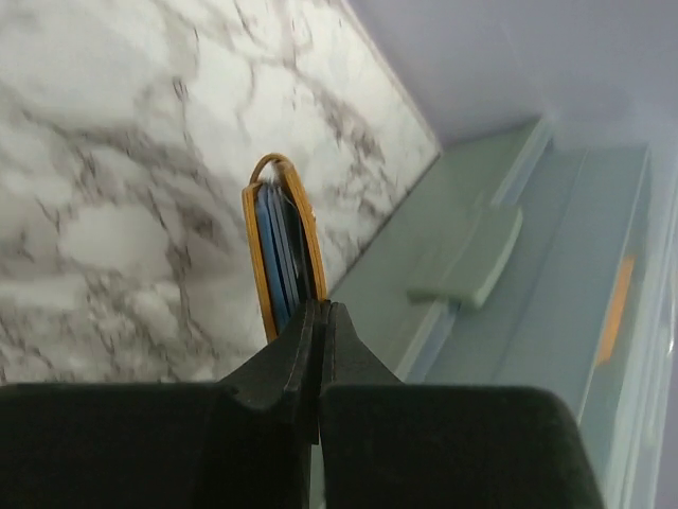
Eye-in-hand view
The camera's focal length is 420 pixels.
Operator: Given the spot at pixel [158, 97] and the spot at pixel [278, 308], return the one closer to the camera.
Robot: The spot at pixel [278, 308], by the look of it.
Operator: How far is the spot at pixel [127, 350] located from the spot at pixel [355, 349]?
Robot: Best guess: 0.181 m.
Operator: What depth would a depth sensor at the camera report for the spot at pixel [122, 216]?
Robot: 0.222 m from the camera.
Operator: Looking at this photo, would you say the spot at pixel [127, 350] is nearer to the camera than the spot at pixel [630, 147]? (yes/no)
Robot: yes
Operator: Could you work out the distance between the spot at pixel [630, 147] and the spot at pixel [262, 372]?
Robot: Straight line: 0.360 m.
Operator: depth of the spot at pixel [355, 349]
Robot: About 0.097 m from the camera.
